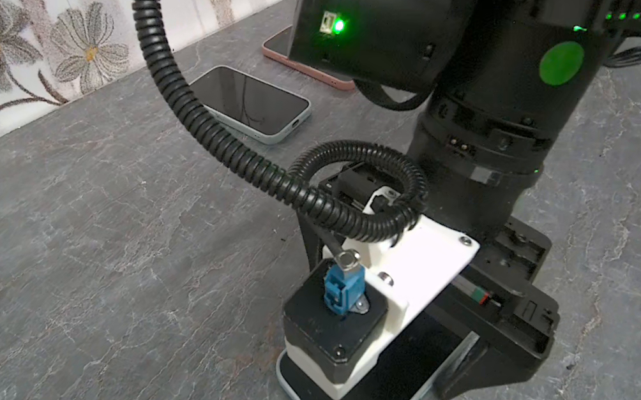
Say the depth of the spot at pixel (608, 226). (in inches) around 14.2 inches
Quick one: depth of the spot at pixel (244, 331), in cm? around 29.8 centimetres
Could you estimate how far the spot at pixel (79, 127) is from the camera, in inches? around 18.4 inches
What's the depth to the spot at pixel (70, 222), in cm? around 36.8 centimetres
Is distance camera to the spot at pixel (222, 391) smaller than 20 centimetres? no
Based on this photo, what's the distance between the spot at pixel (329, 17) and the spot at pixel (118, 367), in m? around 0.253 metres
